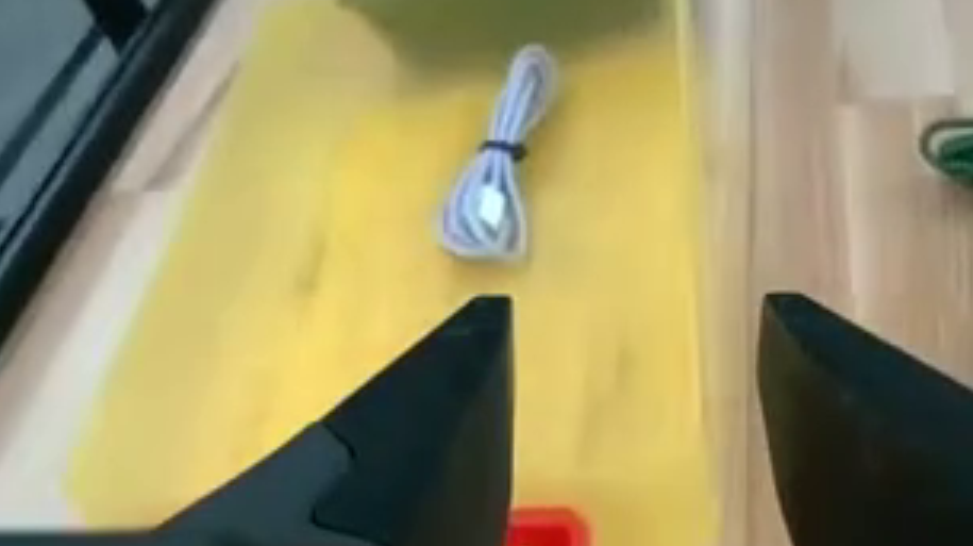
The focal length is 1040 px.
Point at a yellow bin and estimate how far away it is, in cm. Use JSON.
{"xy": [307, 279], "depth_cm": 42.9}
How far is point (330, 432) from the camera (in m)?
0.074
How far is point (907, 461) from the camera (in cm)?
7.1
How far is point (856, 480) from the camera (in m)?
0.080
